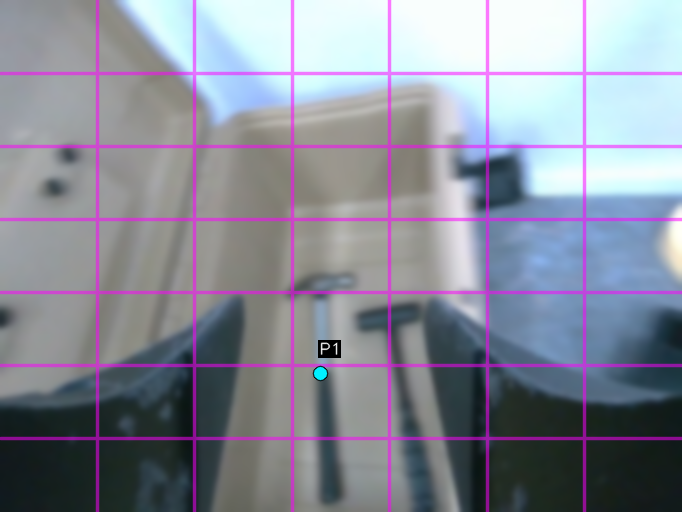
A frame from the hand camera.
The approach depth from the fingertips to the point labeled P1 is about 0.114 m.
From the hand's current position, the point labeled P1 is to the left.
